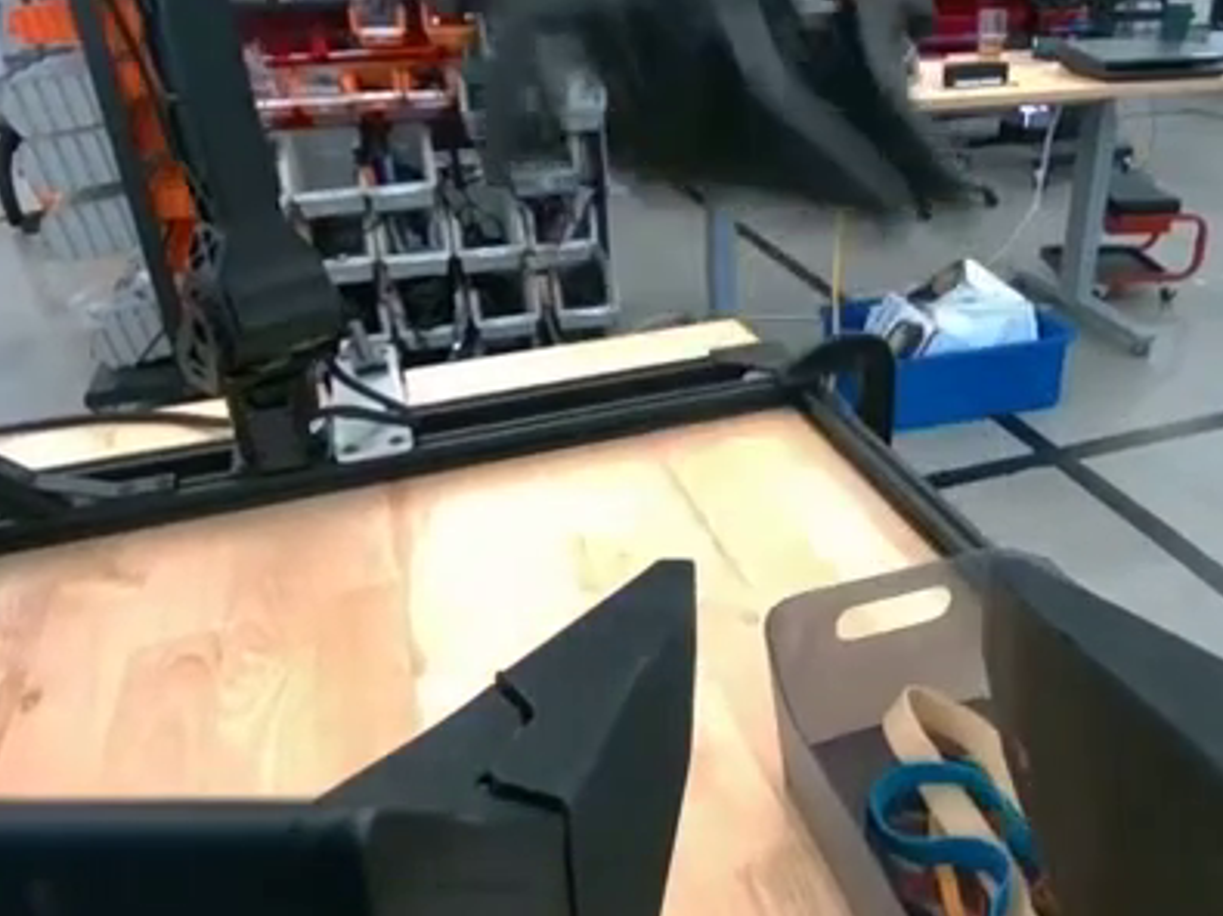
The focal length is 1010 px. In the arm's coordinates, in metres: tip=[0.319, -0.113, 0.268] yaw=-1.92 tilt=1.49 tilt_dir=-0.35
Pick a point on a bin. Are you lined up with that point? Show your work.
Bin: pixel (818, 691)
Where the gripper would land if it went straight down: below the image
Error right in the image ~ 0.017 m
Error up in the image ~ 0.262 m
Image right, in the arm's axes = (cos(yaw), sin(yaw)) = (cos(-1.92), sin(-1.92)) = (-0.342, -0.940)
Image up, in the arm's axes = (-sin(yaw), cos(yaw)) = (0.940, -0.342)
Move = error right * image right + error up * image up = 0.017 * (-0.342, -0.940) + 0.262 * (0.940, -0.342) = (0.240, -0.106) m
New position = tip + move = (0.319, -0.113) + (0.240, -0.106) = (0.559, -0.219) m
Length of the move = sqrt(0.240**2 + (-0.106)**2) = 0.262 m
Lined up (within 0.02 m)? 0.262 >= 0.02, so no
